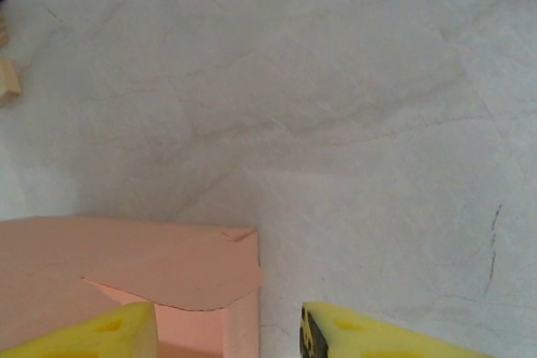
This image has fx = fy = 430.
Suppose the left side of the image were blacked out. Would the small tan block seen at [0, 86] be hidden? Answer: yes
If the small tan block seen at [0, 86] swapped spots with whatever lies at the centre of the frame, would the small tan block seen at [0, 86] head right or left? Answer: right
